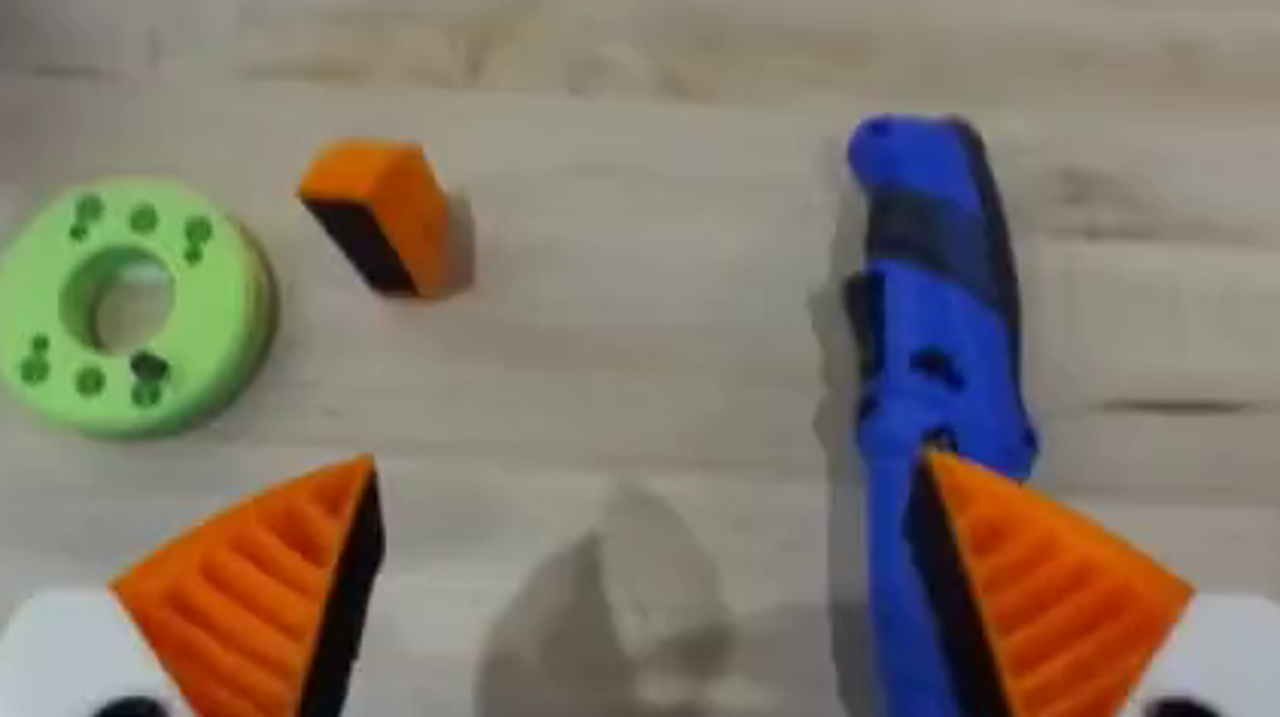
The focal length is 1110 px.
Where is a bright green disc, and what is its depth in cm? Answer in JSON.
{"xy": [126, 223], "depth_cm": 36.8}
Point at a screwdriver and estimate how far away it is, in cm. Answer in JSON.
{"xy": [931, 299], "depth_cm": 33.7}
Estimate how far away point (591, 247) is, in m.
0.384
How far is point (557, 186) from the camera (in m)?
0.389
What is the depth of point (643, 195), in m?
0.387
